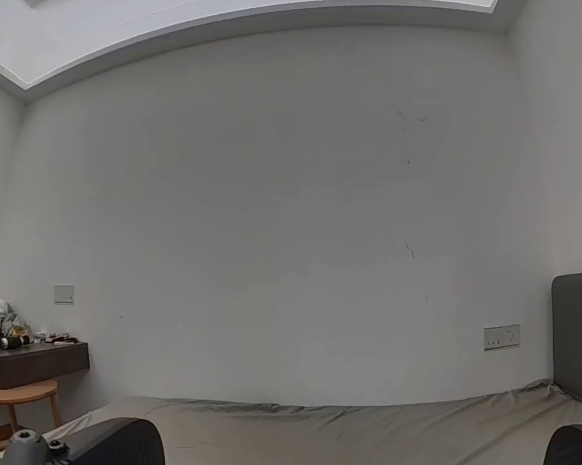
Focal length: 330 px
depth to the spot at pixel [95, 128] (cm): 176.1
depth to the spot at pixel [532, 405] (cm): 91.8
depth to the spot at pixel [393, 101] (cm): 145.6
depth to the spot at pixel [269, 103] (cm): 156.4
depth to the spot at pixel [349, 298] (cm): 133.5
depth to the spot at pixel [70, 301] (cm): 159.8
